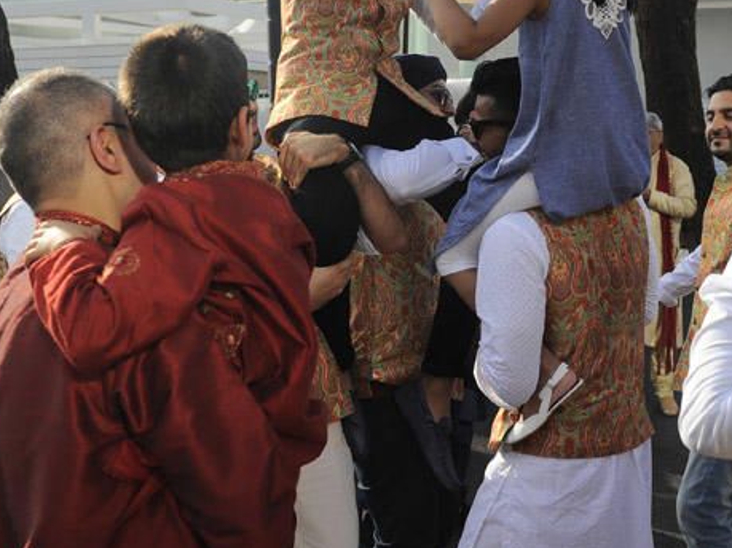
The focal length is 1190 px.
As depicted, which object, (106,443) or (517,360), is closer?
(106,443)

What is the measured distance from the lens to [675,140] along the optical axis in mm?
12729

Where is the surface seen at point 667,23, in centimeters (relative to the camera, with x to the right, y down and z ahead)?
(323, -269, 1246)

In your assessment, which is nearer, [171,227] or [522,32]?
[171,227]

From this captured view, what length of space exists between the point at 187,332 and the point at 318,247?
1293 millimetres

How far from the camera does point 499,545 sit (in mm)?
3101

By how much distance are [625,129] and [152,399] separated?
1.50m

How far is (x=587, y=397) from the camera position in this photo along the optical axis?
308 cm

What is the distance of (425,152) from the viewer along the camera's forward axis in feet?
11.1

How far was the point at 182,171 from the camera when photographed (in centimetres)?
247

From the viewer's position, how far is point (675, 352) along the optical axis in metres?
8.46

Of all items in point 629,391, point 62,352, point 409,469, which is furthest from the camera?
point 409,469

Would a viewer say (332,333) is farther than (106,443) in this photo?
Yes

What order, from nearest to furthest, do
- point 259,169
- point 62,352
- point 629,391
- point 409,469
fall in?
point 62,352 < point 259,169 < point 629,391 < point 409,469

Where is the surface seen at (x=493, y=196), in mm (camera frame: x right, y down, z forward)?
(328, -199, 3043)

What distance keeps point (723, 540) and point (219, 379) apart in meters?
2.80

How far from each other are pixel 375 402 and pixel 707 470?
1345mm

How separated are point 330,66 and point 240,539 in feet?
5.26

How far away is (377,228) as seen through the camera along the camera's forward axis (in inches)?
133

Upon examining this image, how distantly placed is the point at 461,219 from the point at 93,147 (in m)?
1.16

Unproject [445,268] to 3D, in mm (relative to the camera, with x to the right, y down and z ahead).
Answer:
(215, -16, 3196)

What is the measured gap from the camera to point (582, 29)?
2939 millimetres

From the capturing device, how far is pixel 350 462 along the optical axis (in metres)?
3.57
